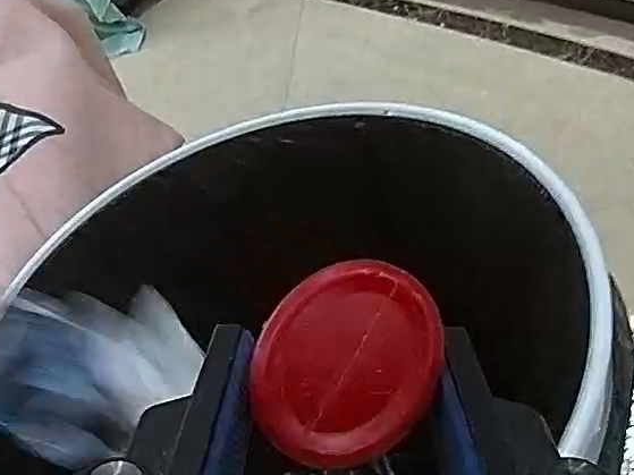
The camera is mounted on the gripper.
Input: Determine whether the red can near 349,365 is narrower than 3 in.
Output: Yes.
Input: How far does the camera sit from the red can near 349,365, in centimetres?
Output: 10.6 cm.
